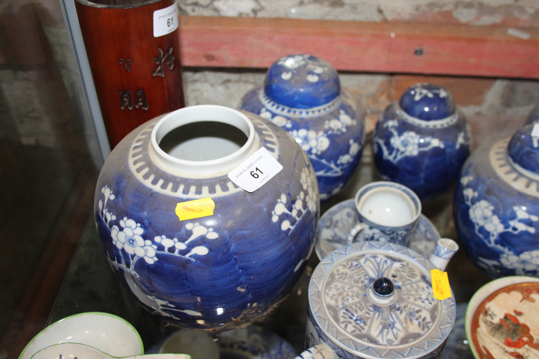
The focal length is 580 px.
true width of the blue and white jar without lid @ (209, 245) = 18.0 cm
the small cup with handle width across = 7.2 cm
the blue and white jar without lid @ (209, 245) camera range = 45.0 cm
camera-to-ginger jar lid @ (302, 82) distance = 62.1 cm
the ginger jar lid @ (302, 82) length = 8.1 cm
